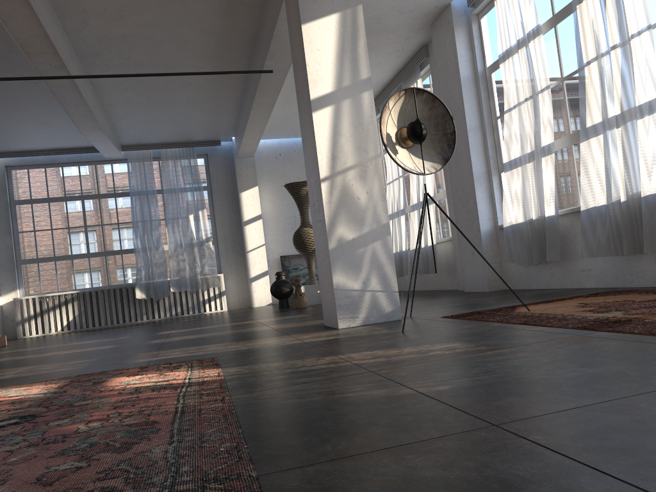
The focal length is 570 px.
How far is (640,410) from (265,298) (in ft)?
39.7

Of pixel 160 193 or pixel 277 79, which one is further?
pixel 160 193

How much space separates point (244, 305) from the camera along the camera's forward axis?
13.5 meters

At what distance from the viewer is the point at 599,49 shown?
17.9 ft

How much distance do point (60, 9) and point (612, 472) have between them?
7.59 meters

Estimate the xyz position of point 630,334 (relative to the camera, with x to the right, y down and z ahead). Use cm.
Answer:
(132, 36, 269)

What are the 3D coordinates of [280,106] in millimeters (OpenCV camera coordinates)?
(-1425, -3028, 11321)

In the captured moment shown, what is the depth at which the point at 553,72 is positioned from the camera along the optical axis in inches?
250

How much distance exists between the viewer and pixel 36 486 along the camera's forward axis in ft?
4.76

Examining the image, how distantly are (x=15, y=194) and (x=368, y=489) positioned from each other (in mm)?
13467

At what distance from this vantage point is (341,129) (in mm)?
5034

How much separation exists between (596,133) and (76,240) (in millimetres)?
11068

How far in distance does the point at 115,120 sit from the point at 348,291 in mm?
8039

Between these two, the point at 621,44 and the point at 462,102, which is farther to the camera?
the point at 462,102

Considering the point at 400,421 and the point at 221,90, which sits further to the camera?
the point at 221,90

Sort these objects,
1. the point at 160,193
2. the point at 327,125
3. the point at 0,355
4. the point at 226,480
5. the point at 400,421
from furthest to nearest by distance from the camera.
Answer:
the point at 160,193
the point at 0,355
the point at 327,125
the point at 400,421
the point at 226,480

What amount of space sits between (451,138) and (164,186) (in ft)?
31.4

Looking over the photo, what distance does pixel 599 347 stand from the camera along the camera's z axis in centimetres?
245

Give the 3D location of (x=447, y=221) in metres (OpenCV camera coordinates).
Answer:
(1.62, -0.62, 9.66)

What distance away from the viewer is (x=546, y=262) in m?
6.68

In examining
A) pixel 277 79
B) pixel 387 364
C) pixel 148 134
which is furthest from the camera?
pixel 148 134

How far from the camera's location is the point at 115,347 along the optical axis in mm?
5984

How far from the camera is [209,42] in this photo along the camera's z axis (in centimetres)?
803
